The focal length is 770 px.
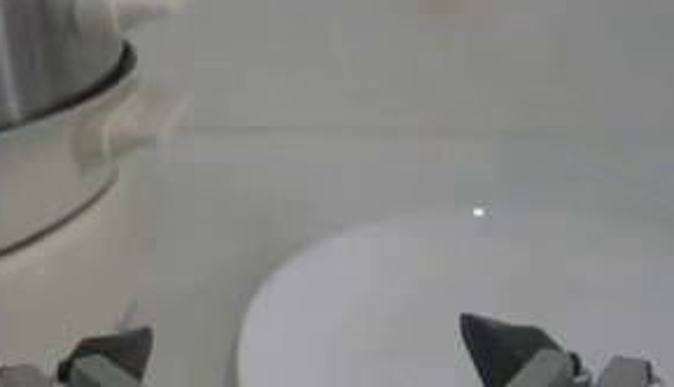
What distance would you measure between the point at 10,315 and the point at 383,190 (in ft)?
1.127

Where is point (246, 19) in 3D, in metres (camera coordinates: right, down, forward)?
(-0.085, -0.160, 0.697)

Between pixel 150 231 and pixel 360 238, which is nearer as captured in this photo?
pixel 360 238

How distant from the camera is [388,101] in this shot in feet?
2.398

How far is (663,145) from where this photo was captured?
74.4 cm

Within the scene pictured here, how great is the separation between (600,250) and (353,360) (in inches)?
7.57

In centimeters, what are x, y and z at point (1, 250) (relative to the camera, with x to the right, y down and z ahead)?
(-15.5, 2.6, 34.3)

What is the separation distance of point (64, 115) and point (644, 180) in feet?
1.674

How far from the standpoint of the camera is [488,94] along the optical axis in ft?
2.401

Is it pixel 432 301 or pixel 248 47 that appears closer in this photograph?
pixel 432 301

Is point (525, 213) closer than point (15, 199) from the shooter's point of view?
No

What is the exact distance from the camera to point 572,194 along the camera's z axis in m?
0.636

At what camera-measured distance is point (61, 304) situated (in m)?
0.376

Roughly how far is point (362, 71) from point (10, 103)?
441mm

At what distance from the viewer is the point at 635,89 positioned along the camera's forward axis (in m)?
0.735

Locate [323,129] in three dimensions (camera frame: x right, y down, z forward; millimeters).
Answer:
(-15, -62, 740)

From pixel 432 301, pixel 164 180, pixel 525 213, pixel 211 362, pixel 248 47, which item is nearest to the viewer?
pixel 211 362

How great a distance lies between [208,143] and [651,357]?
0.423 metres

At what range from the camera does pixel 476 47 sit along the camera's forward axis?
71.3cm

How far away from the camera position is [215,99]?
0.725 meters

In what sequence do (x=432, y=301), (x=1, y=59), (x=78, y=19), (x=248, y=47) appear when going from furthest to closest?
(x=248, y=47), (x=432, y=301), (x=78, y=19), (x=1, y=59)

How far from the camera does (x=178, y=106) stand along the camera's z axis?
15.98 inches

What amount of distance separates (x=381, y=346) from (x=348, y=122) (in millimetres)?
342
